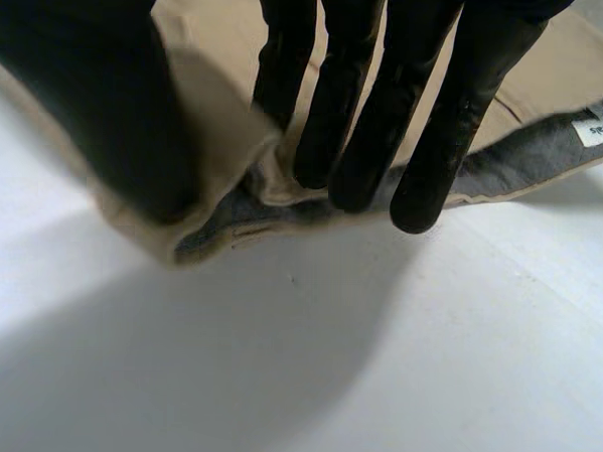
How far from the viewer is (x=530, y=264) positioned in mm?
177

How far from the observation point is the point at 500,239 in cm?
18.4

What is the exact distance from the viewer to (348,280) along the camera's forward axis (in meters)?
0.131

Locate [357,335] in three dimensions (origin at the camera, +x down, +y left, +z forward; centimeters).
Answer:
(3.2, -1.7, 11.8)

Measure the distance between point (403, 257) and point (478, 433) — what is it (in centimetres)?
6.1

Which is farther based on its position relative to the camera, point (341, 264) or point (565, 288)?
point (565, 288)

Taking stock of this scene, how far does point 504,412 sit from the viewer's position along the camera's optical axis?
0.117 m

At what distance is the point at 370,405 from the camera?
0.104 m

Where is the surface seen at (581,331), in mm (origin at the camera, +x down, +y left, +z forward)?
(42, -110, 158)

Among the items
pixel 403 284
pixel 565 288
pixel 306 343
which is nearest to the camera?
pixel 306 343

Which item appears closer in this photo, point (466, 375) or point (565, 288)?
point (466, 375)

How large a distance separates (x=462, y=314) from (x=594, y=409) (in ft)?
0.165

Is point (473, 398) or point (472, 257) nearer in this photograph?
point (473, 398)

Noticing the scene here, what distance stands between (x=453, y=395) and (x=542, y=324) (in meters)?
0.062

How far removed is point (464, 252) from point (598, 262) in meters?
0.089

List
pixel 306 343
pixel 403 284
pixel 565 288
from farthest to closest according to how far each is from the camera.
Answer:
1. pixel 565 288
2. pixel 403 284
3. pixel 306 343

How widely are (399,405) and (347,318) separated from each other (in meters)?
0.027

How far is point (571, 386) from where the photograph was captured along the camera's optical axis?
5.33 inches

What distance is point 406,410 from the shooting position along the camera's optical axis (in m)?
0.106

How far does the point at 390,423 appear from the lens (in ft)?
0.337

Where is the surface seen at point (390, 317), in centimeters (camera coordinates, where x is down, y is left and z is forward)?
(2.9, -2.8, 12.7)

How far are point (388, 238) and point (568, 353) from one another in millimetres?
77

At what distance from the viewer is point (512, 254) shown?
17.9cm
